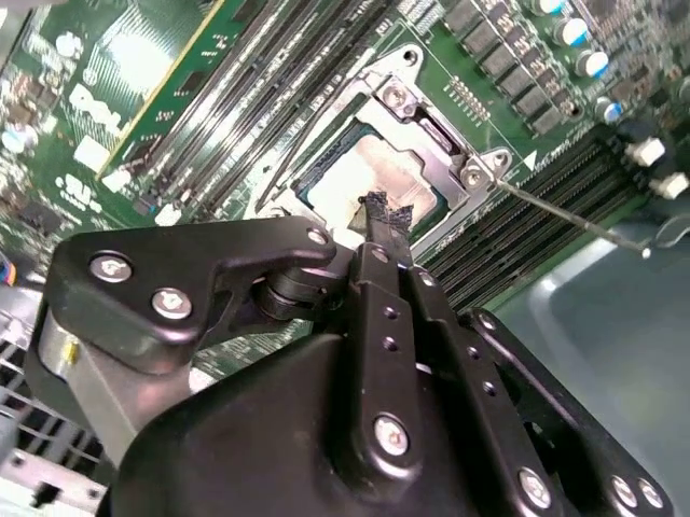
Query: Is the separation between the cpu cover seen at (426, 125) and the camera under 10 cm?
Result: nope
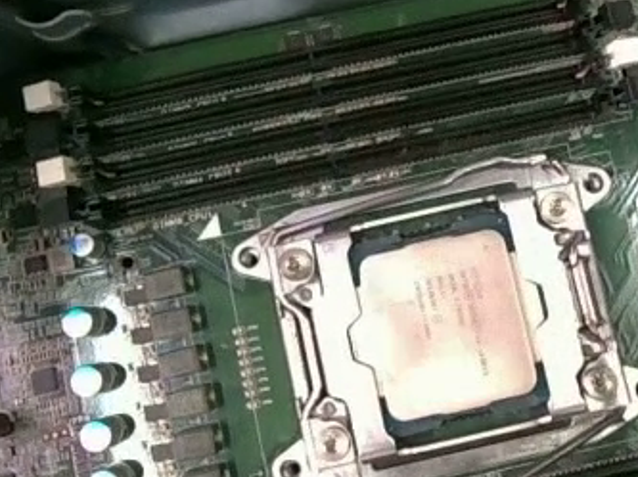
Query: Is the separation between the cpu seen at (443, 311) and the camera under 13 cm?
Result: nope
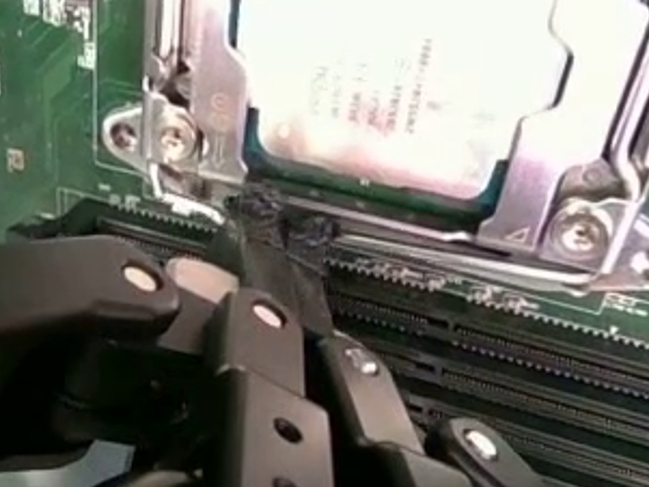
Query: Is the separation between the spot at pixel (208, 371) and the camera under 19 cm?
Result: yep
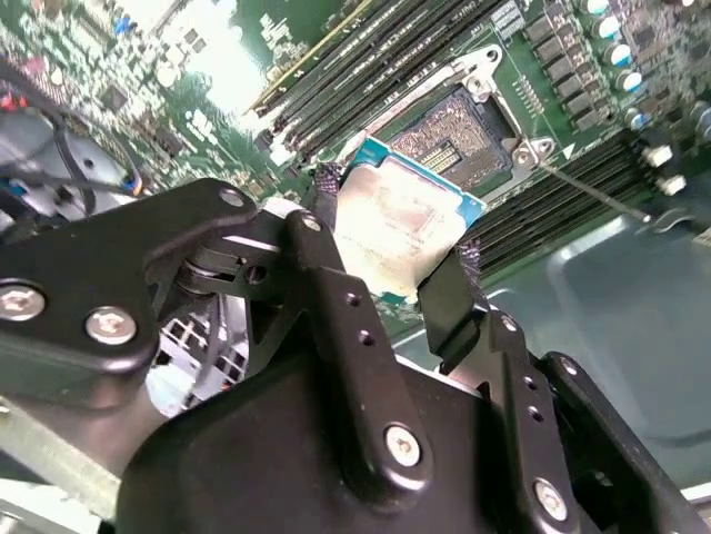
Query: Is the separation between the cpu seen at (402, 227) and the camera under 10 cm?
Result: nope
